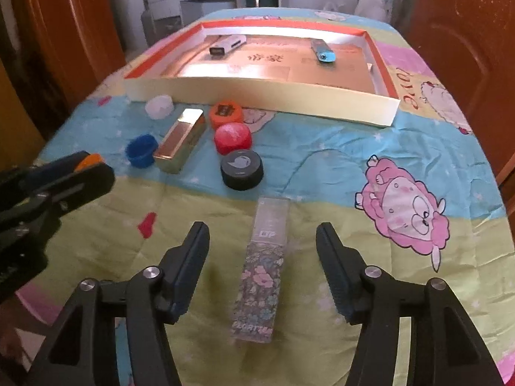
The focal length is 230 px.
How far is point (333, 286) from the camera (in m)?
0.083
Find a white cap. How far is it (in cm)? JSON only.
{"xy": [159, 106], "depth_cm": 21.7}
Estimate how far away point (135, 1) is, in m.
1.842
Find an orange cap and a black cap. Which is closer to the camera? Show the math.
Orange cap: pixel (226, 112), depth ≈ 19.8 cm
Black cap: pixel (242, 172), depth ≈ 15.3 cm
Depths: 15.3 < 19.8
Closer to the camera: black cap
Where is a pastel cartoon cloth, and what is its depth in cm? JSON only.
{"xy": [425, 171], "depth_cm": 16.2}
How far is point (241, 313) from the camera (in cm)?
9.1
